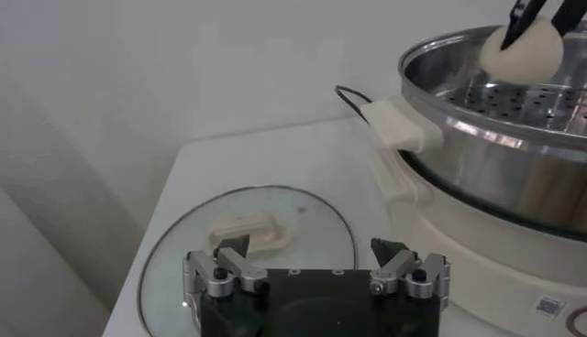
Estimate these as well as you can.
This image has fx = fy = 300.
Operator: How far back from the lens is point x=76, y=47? Use a full sentence.
Robot: The depth at point x=76, y=47 is 53.8 centimetres.
Operator: Relative to the camera, is point x=459, y=169 nearer than point x=341, y=110?
Robot: Yes.
Operator: What's the length of the vector from point x=280, y=73 to point x=49, y=115? Use a full sentence.
Robot: The distance from point x=280, y=73 to point x=49, y=115 is 46.9 centimetres.
Operator: Relative to point x=501, y=254, how far back does point x=280, y=73 sit? Use a full sentence.
Robot: In this image, point x=280, y=73 is behind point x=501, y=254 by roughly 36.8 centimetres.
Operator: Could you figure out which of point x=49, y=115 and point x=407, y=224 is farther away? Use a full sentence.
Robot: Of point x=49, y=115 and point x=407, y=224, the more distant from the viewpoint is point x=49, y=115.
Operator: What distance is there between point x=407, y=224 and point x=459, y=169? Use a full sentence.
Robot: The vector from point x=407, y=224 to point x=459, y=169 has a length of 12.0 centimetres.
